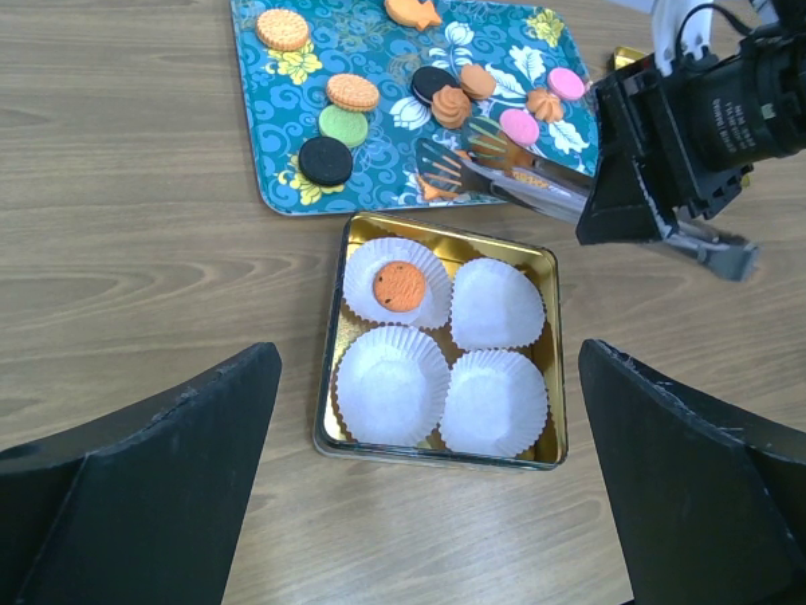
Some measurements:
As pictured, are the gripper fingers to the right or the left of the pink cookie located at <519, 126>? Answer: Left.
Need to move the gripper toward the green cookie located at <346, 126> — which way sideways should it go? Answer: Left.
From the packed orange cookie located at <282, 27> to the green cookie located at <346, 126>: what is the 3D move in camera-relative left/right, up/down and forward/back? Round it. Answer: Right by 2 inches, down by 4 inches and back by 1 inch.
Which way do you shift the gripper sideways to narrow the gap between it and the gold box located at <457, 247>? Answer: Right.
Image-space vertical direction needed to move the green cookie located at <346, 126> onto the gold box located at <457, 247>: up or down? Answer: Down.
In the image, should the packed orange cookie located at <282, 27> move up or down to reach the pink cookie located at <519, 126>? Answer: Down.
